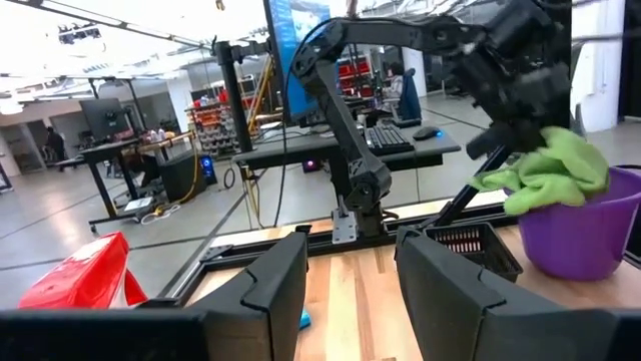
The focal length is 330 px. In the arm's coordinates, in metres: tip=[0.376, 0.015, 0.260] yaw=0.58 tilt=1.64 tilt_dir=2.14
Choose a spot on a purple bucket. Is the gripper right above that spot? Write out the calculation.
Purple bucket: at (591, 237)
Spot straight below the gripper: below the image
Offset right in the image ≈ 0.285 m
Offset up in the image ≈ 0.262 m
Image right, in the arm's axes = (cos(yaw), sin(yaw)) = (cos(0.58), sin(0.58)) = (0.836, 0.548)
Image up, in the arm's axes = (-sin(yaw), cos(yaw)) = (-0.548, 0.836)
Move = offset right · image right + offset up · image up = 0.285 · (0.836, 0.548) + 0.262 · (-0.548, 0.836) = (0.095, 0.375) m
New position = tip + move = (0.376, 0.015) + (0.095, 0.375) = (0.471, 0.390) m
Length of the move = √(0.095² + 0.375²) = 0.387 m
Lined up (within 0.02 m)? 0.387 ≥ 0.02, so no
